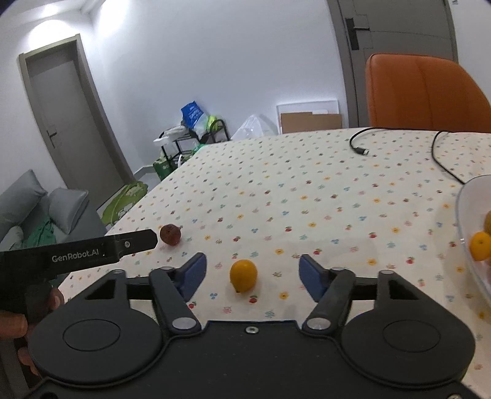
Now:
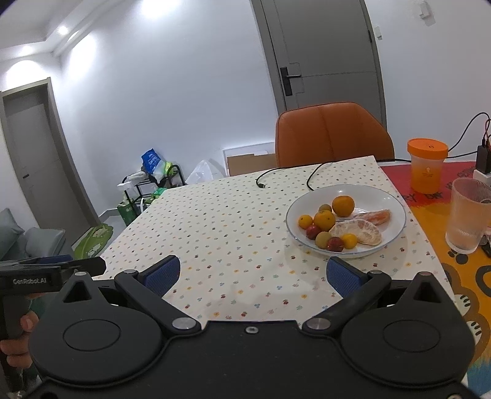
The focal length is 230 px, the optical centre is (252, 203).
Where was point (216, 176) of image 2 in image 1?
[268, 134]
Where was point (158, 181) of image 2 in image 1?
[199, 137]
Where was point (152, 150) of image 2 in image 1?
[194, 103]
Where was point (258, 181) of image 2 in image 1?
[353, 143]
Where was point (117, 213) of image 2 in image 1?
[153, 170]
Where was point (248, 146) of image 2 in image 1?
[306, 102]
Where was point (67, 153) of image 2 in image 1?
[99, 108]
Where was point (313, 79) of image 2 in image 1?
[383, 34]
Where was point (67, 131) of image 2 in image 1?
[100, 86]
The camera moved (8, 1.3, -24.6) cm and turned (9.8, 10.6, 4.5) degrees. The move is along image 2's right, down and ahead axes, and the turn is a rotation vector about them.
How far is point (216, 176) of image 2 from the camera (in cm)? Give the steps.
In image 1: (268, 134)
Lens distortion: small
Without the rotation = (268, 134) rotated by (-9.8, -10.6, -4.5) degrees = (222, 176)
Disparity in x = 222 - 216 = 6 px, too small to triangulate
Estimated depth ≈ 190.1 cm
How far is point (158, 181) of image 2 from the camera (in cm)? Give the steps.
In image 1: (199, 137)
Lens distortion: too large to triangulate
Estimated depth ≈ 198.3 cm
